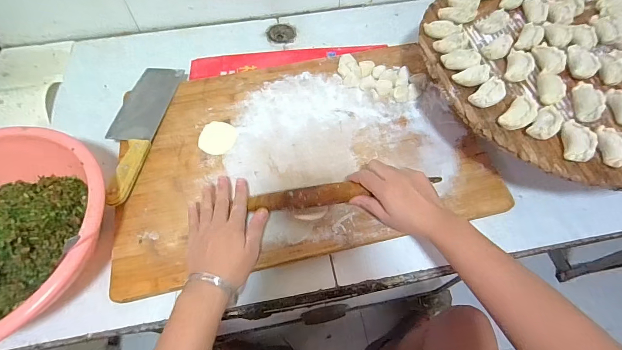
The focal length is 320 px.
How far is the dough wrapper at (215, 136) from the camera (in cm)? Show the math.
Opposite edges: (198, 138), (236, 138)
Real size: about 6.4 cm
Size in pixels = 236 - 198 = 38 px
Distance = focal length * real size / size in pixels = 320 * 6.4 / 38 = 53.9 cm
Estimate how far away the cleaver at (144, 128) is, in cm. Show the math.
Opposite edges: (172, 69), (107, 203)
Real size: about 24.4 cm
Size in pixels = sqrt((172 - 107)^2 + (203 - 69)^2) = 149 px
Distance = focal length * real size / size in pixels = 320 * 24.4 / 149 = 52.4 cm
